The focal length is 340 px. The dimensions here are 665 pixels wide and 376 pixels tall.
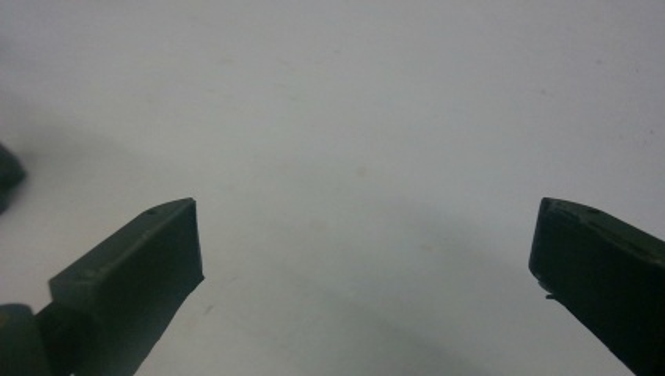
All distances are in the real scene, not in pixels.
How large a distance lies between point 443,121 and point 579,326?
13.1cm

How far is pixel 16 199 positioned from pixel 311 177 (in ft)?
0.621

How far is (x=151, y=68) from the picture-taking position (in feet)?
0.911

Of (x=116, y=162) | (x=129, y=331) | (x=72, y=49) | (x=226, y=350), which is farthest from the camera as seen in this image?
(x=72, y=49)

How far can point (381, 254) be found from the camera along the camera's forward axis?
0.175m

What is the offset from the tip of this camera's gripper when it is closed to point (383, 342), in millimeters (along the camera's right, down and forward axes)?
(15, 61, 41)

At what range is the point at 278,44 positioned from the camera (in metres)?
0.278

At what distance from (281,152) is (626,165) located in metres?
0.200

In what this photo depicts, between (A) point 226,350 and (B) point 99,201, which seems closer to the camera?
(A) point 226,350

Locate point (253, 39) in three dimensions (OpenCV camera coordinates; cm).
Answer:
(-6.5, -12.5, 28.5)

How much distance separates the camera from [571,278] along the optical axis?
79 mm

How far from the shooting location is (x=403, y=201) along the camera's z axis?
0.190m

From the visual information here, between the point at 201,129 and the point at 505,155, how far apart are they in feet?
0.645

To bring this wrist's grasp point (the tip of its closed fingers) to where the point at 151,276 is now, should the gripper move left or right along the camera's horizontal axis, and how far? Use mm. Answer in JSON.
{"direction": "left", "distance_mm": 47}

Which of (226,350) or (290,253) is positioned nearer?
(226,350)

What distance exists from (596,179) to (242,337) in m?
0.205

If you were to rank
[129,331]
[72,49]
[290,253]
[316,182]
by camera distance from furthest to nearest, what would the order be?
[72,49] → [316,182] → [290,253] → [129,331]

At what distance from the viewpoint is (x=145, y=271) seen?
6.9 centimetres

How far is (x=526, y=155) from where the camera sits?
199 millimetres

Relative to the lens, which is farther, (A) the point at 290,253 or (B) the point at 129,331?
(A) the point at 290,253

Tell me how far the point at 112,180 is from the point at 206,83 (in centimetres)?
9.8

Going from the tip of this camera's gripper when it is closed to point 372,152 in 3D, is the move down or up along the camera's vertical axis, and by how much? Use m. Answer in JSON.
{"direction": "up", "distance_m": 0.030}

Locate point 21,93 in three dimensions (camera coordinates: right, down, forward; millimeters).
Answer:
(-252, -78, 275)

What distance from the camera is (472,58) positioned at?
0.812 feet

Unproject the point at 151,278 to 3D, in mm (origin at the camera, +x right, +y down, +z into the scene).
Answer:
(-38, 19, 71)

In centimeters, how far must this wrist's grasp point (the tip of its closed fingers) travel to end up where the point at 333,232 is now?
7.4

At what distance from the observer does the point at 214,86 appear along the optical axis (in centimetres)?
25.7
